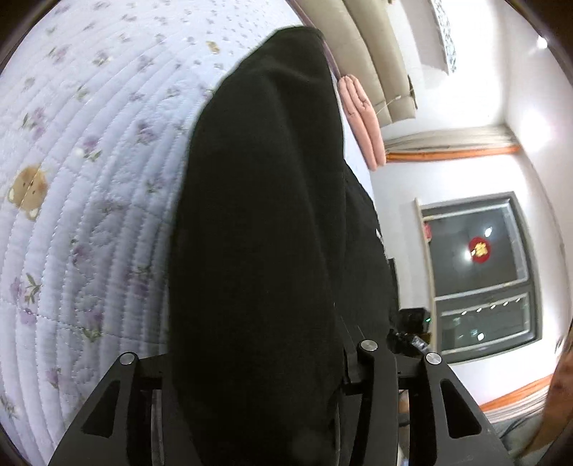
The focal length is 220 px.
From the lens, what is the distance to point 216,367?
0.203ft

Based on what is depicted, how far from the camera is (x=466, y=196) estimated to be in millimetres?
1692

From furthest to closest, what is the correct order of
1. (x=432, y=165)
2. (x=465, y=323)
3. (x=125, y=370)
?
(x=432, y=165)
(x=465, y=323)
(x=125, y=370)

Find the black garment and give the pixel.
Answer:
(258, 233)

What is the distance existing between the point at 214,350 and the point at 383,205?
242.6cm

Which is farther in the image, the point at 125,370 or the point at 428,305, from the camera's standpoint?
the point at 428,305

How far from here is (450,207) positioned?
5.928 feet

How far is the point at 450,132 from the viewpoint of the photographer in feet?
5.814

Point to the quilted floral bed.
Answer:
[90,215]

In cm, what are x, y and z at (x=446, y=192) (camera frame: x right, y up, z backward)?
(173.9, 54.6, -183.4)

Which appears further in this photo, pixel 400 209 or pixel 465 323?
pixel 400 209

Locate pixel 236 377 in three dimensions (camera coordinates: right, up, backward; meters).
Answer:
(-0.015, -0.044, -0.061)

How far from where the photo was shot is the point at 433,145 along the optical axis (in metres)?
1.913

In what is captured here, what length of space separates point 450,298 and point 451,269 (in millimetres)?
275

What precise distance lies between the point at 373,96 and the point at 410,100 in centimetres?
41.2

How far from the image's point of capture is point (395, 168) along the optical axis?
7.387 ft

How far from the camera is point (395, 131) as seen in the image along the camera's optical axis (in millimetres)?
2133

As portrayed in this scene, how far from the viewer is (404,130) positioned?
2086 millimetres

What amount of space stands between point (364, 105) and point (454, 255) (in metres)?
1.628
